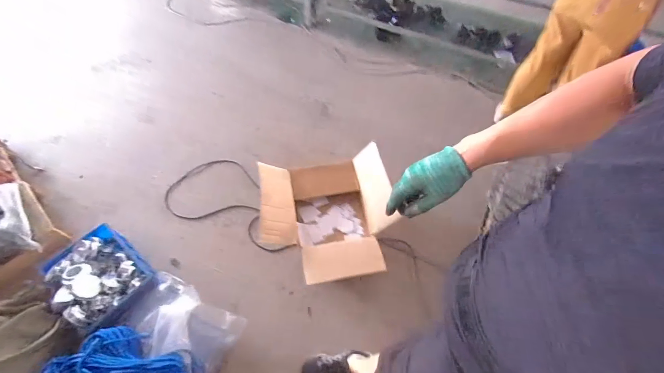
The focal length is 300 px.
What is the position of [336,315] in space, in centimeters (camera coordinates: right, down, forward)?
(1.9, 56.0, 128.7)

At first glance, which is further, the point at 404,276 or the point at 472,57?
the point at 472,57

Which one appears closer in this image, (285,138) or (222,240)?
(222,240)

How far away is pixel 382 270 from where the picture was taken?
4.091 feet

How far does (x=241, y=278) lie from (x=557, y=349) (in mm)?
1238

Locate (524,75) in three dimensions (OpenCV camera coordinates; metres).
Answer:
(1.058, -0.610, 1.628)

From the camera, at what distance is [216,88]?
2.08m

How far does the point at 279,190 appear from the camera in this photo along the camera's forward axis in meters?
1.45

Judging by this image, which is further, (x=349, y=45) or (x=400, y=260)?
(x=349, y=45)

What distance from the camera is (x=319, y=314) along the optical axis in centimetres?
128.7

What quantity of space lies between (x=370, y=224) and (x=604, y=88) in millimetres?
1092

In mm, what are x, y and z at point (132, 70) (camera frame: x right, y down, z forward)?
(-1536, -893, 2281)

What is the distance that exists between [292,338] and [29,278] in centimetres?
117.1

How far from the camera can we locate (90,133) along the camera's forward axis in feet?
6.61

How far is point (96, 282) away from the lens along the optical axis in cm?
119.8

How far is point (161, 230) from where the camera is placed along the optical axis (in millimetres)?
1536

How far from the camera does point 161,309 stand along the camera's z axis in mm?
1142

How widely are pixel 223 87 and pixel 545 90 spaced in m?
2.03

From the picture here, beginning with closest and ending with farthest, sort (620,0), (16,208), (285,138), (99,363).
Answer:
(99,363) → (620,0) → (16,208) → (285,138)

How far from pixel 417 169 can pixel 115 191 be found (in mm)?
1795

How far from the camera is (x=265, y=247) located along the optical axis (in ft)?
4.75

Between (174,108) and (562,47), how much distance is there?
7.594ft

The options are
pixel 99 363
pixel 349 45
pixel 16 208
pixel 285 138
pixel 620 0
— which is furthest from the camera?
pixel 349 45
